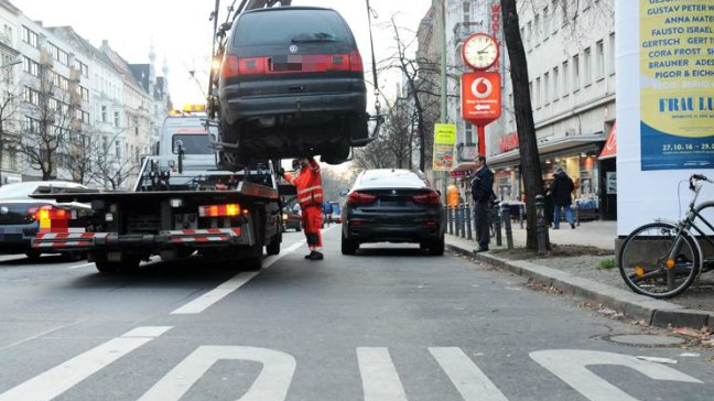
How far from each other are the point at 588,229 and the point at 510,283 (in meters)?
14.3

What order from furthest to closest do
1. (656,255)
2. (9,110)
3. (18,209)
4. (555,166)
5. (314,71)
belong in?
(9,110) → (555,166) → (18,209) → (314,71) → (656,255)

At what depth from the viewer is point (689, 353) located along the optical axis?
5965 mm

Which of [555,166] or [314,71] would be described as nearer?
[314,71]

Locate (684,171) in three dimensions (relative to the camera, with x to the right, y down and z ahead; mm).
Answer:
(3495, -312, 9212)

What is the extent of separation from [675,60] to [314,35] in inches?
163

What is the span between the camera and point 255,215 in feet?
37.5

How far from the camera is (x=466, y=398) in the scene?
4.53 metres

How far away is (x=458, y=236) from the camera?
75.8 feet

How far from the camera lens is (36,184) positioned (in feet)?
55.6

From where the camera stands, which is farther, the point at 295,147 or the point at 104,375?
the point at 295,147

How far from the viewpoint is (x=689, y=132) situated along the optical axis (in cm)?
917

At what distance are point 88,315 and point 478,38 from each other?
18199 millimetres

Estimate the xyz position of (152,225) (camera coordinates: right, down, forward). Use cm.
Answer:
(-253, 31, 1074)

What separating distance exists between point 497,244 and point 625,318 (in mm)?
9361

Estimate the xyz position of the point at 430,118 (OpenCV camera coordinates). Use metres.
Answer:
(4.61, -5.17, 54.42)

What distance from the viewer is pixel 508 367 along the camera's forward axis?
5.40m

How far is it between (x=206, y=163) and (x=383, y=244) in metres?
9.04

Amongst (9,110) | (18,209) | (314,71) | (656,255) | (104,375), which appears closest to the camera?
(104,375)

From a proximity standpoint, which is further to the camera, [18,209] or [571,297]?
[18,209]

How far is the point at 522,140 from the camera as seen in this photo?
14426 millimetres

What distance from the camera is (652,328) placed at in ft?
23.3

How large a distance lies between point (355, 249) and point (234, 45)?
714cm
